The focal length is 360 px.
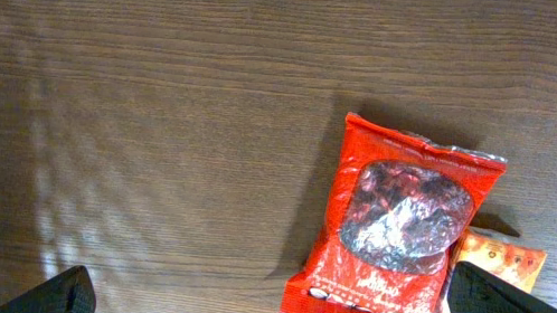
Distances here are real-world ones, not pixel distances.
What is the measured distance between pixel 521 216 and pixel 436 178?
8.7cm

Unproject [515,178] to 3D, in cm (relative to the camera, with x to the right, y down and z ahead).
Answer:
(17.5, 1.6, 26.9)

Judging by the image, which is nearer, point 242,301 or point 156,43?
point 156,43

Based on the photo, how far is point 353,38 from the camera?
0.857ft

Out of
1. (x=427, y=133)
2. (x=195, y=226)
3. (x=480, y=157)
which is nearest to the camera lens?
(x=480, y=157)

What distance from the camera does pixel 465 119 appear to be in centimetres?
26.4

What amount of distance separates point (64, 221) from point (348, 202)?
243 mm

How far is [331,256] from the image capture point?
0.265 metres

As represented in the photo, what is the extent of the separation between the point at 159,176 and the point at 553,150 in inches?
11.76

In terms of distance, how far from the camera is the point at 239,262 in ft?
0.994

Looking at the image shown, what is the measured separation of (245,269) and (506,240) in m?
0.198

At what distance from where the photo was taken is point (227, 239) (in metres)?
0.300

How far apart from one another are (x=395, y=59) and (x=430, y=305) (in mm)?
178

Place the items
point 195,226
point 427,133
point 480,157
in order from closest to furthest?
point 480,157, point 427,133, point 195,226

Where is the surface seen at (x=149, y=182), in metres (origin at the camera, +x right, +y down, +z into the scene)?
(-0.106, 0.022, 0.297)

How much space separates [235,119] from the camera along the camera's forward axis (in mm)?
281

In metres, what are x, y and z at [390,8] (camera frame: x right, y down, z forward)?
(0.079, -0.104, 0.255)

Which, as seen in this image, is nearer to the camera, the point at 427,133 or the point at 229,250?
the point at 427,133

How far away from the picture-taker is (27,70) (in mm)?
289

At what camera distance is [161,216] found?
302mm

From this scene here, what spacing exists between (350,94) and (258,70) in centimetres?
7.0

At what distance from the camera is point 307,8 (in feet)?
0.854

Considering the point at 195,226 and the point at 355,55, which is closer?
the point at 355,55
